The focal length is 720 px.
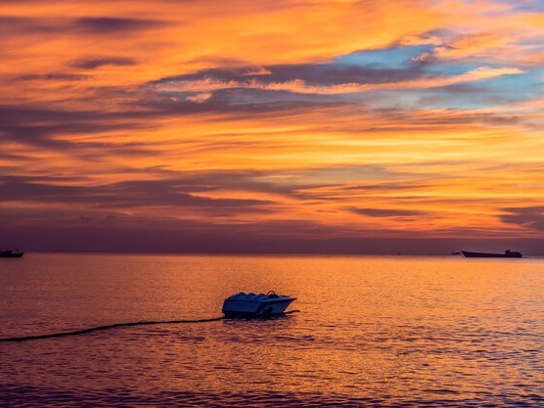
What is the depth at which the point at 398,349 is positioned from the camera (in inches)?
2344

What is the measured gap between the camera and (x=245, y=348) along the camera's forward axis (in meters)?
59.4

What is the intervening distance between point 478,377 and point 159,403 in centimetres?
2143

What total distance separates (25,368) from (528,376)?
110 feet

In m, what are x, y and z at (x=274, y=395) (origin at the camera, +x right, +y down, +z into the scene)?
(0.14, 11.05, 41.53)

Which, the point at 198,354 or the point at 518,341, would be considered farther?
the point at 518,341

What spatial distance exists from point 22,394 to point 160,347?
1884cm

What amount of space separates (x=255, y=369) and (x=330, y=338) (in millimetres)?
18773

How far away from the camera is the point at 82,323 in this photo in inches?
3061

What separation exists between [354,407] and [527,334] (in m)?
39.4

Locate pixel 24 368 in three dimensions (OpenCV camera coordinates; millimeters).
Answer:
(-16603, 11050, 48312)

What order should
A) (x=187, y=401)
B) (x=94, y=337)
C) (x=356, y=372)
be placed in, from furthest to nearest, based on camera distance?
(x=94, y=337) → (x=356, y=372) → (x=187, y=401)

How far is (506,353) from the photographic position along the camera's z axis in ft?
191

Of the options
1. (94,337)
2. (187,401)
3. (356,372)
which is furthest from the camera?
(94,337)

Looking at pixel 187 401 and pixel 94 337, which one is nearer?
pixel 187 401

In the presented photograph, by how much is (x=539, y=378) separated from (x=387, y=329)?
27.8 meters

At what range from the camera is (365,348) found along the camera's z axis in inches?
2359

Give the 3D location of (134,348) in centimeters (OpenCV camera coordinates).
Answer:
(-1106, 1165, 5790)

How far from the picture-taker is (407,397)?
4126 cm

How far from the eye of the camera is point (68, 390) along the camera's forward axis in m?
41.6

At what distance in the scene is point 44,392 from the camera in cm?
4097

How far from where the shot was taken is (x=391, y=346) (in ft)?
201
